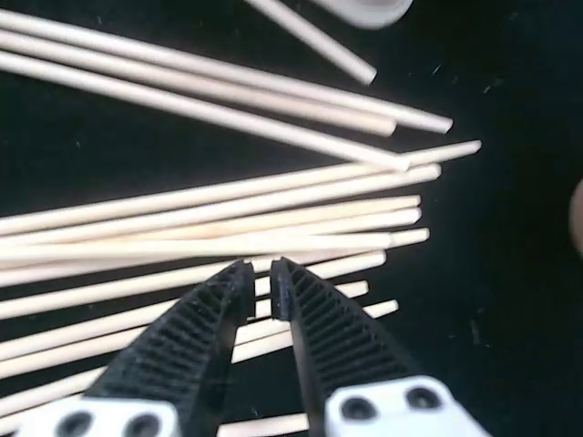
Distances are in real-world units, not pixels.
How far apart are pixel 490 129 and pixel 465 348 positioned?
3.53 inches

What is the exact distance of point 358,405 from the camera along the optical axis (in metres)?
0.08

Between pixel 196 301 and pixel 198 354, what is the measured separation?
0.067 feet

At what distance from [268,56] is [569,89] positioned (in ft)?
0.42

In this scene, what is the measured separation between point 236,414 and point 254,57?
140mm

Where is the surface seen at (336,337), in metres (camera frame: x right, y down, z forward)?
(0.008, 0.028, 0.097)

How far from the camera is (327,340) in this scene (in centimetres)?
9.6

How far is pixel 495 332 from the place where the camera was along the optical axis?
164 mm

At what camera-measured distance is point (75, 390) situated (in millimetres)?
150

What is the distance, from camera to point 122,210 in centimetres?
15.7

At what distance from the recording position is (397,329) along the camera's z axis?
0.530ft

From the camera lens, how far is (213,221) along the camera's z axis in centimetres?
16.0

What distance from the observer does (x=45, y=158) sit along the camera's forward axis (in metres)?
0.16

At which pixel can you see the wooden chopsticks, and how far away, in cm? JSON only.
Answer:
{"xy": [228, 209], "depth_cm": 15.9}

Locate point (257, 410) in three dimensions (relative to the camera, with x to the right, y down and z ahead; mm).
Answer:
(-17, 72, 156)
